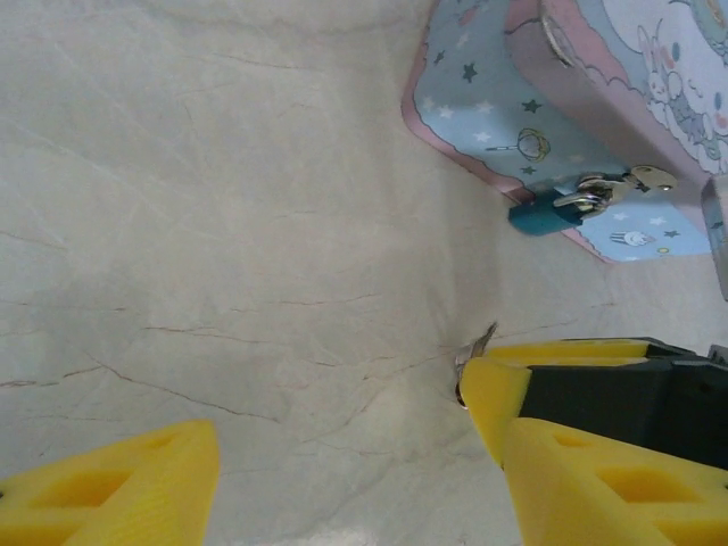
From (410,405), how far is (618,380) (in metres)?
0.09

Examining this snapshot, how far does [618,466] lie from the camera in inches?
2.75

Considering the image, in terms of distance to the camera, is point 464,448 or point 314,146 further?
point 464,448

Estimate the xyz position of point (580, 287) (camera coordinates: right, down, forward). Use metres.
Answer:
(0.126, 0.007, 0.250)

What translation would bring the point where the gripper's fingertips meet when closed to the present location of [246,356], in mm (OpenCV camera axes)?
(-39, -7, 62)

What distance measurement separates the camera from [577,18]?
5.46 inches

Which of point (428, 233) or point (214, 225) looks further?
point (428, 233)

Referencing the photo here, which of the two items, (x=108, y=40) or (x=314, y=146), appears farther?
(x=314, y=146)

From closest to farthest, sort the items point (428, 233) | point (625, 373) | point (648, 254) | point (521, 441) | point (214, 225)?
point (521, 441)
point (625, 373)
point (214, 225)
point (428, 233)
point (648, 254)

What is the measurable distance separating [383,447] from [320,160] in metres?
0.12

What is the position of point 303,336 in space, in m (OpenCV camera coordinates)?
(-0.020, 0.023, 0.166)

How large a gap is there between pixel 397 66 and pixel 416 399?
0.15 meters

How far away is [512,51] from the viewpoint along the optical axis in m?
0.14

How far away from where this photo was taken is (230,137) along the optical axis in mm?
158

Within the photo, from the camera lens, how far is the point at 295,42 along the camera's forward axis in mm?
173

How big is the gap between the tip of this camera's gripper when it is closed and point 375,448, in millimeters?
92

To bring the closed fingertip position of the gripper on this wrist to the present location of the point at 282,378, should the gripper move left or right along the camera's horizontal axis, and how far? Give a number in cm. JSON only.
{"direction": "left", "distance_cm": 2.8}

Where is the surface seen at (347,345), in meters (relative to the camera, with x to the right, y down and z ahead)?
(-0.004, 0.028, 0.175)

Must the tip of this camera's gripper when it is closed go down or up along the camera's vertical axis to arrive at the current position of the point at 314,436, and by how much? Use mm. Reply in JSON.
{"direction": "down", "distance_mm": 25}

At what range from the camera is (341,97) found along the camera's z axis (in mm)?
182

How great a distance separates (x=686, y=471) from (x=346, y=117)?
0.519ft

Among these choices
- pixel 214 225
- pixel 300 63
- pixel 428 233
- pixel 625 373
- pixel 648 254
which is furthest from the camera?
pixel 648 254

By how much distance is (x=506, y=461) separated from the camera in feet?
0.31

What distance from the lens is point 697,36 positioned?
0.18 meters

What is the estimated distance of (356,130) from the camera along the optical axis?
7.25 inches

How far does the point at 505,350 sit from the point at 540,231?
0.219 feet

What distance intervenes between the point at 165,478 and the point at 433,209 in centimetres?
15.9
